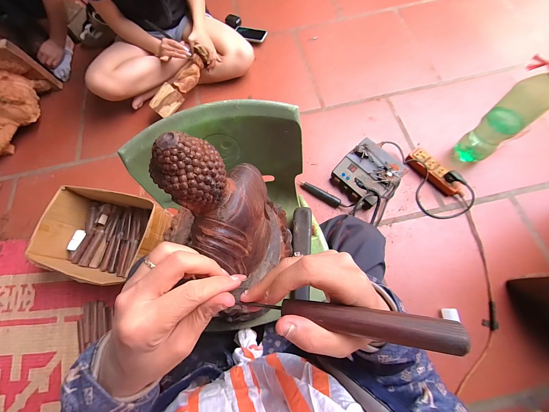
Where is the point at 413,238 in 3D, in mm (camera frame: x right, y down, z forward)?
(431, 102, 722)

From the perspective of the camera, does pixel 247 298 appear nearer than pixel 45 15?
Yes

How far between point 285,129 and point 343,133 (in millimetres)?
563

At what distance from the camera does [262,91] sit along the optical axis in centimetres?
97.9

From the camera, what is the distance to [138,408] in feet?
0.724

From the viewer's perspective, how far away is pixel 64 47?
41.24 inches

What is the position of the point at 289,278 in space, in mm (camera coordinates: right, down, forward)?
(10, 49, 159)

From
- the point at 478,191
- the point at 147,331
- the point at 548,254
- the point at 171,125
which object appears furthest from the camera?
the point at 478,191

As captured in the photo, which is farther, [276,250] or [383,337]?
[276,250]

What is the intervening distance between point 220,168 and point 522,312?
1.012 meters

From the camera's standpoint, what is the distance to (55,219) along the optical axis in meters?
0.698

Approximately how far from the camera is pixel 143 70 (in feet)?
2.808

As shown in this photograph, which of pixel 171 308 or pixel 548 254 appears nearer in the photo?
pixel 171 308

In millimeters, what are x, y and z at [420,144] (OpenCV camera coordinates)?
(543, -229, 866)

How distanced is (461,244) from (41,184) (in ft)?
4.807

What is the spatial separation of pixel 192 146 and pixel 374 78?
0.996 metres

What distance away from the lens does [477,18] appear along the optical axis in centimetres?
104.1

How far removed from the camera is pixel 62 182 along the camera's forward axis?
0.888m

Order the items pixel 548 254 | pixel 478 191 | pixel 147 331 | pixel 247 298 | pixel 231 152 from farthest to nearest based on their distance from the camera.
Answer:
pixel 478 191 > pixel 548 254 > pixel 231 152 > pixel 247 298 > pixel 147 331

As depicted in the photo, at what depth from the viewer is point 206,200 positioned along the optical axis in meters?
0.196

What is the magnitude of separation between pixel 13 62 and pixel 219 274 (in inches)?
51.18

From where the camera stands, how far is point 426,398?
249 mm

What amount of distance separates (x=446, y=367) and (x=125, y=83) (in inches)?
54.45
